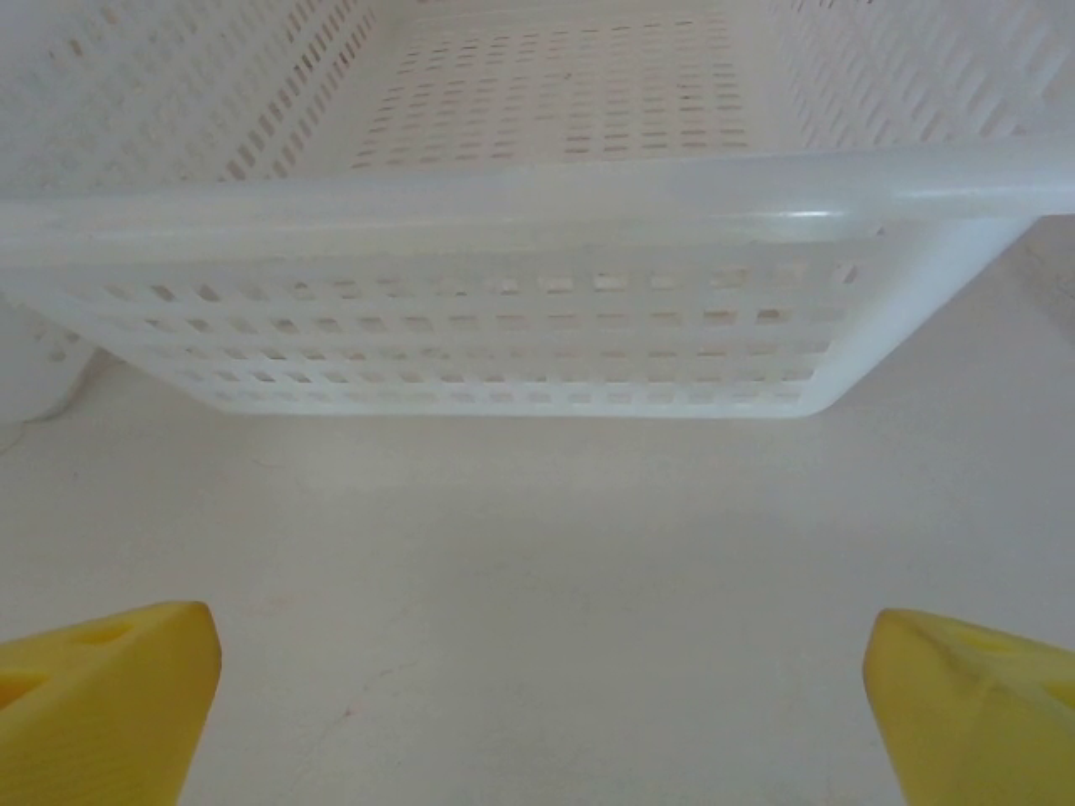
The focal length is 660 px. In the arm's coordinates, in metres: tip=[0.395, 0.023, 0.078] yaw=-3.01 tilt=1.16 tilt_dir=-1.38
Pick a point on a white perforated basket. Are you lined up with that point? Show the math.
White perforated basket: at (684, 209)
Where the gripper would land if it went straight down: (582, 743)
Gap right in the image: about 0.024 m
Gap up in the image: about 0.040 m
Image right, in the arm's axes = (cos(yaw), sin(yaw)) = (cos(-3.01), sin(-3.01)) = (-0.991, -0.131)
Image up, in the arm's axes = (-sin(yaw), cos(yaw)) = (0.131, -0.991)
Move = gap right * image right + gap up * image up = 0.024 * (-0.991, -0.131) + 0.040 * (0.131, -0.991) = (-0.019, -0.043) m
Target = tip + move = (0.395, 0.023) + (-0.019, -0.043) = (0.376, -0.020) m
Distance to move = sqrt((-0.019)^2 + (-0.043)^2) = 0.047 m
Lined up (within 0.02 m)? 0.047 >= 0.02, so no
